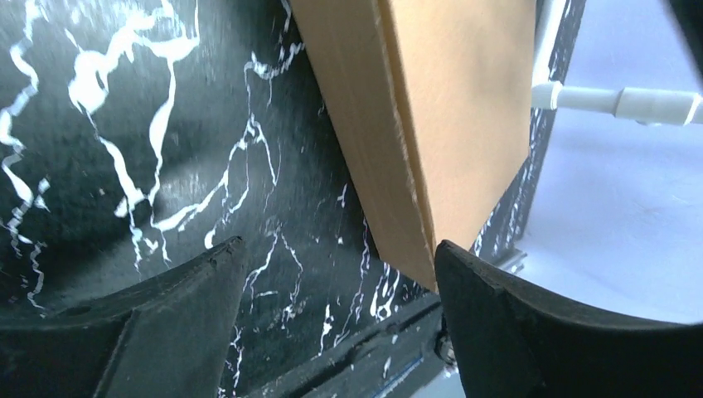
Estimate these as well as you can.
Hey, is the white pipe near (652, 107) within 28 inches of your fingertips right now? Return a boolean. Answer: True
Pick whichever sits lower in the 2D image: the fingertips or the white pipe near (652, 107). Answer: The fingertips.
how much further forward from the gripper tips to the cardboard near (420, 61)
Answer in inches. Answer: 3.2 inches.
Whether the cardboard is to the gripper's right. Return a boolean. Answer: True
